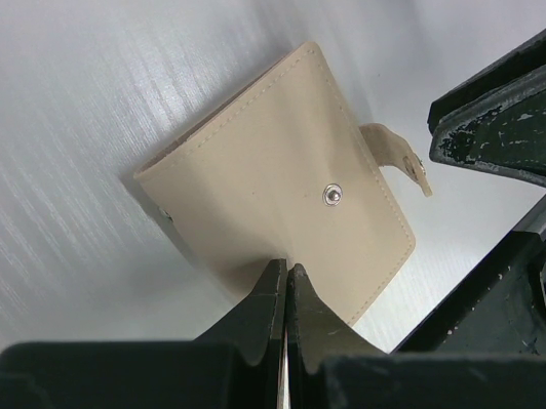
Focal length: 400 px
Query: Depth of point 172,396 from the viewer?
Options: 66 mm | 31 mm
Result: 31 mm
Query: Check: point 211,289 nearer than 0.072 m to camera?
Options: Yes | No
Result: No
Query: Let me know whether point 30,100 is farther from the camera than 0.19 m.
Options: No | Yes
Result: No
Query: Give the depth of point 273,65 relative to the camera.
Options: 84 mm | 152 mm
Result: 152 mm
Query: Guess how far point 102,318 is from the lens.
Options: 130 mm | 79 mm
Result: 130 mm
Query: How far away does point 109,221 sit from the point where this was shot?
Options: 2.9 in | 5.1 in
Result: 5.1 in
